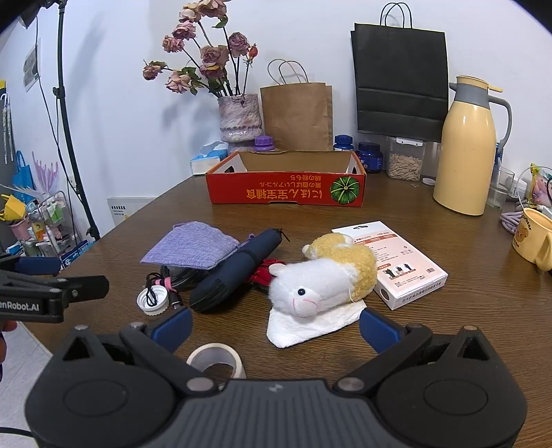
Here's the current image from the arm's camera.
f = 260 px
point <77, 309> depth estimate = 27.8 cm
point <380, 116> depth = 56.4 cm
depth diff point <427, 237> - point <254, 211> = -11.0 cm
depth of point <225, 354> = 21.2 cm
